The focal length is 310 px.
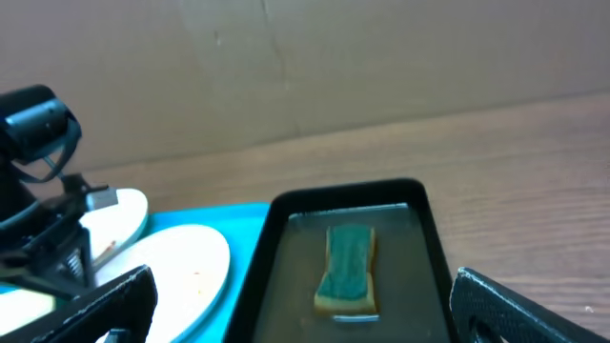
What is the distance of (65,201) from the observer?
350 mm

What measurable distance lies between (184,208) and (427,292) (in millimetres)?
392

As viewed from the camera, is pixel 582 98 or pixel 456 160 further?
pixel 582 98

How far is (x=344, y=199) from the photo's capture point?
0.396 meters

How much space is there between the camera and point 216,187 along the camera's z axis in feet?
1.808

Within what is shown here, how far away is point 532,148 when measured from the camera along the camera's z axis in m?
0.432

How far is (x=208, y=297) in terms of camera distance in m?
0.322

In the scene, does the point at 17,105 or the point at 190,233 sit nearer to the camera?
the point at 17,105

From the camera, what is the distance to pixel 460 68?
536 millimetres

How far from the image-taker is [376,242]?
0.348 meters

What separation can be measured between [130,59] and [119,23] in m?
0.066

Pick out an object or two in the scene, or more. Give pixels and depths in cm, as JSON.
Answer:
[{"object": "green-and-yellow sponge", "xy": [348, 267], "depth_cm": 29.7}, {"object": "glossy black tray", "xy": [276, 237], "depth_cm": 38.1}]

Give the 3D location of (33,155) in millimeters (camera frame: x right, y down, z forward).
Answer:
(-266, -14, 304)

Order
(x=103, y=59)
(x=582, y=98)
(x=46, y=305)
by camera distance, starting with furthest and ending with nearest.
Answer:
(x=103, y=59), (x=582, y=98), (x=46, y=305)

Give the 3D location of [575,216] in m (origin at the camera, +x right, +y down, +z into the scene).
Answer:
(0.282, 0.048, 0.316)

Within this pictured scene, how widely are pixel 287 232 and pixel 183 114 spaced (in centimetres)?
40.5

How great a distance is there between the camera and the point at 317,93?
59.8 centimetres

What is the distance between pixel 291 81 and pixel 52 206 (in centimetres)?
41.6
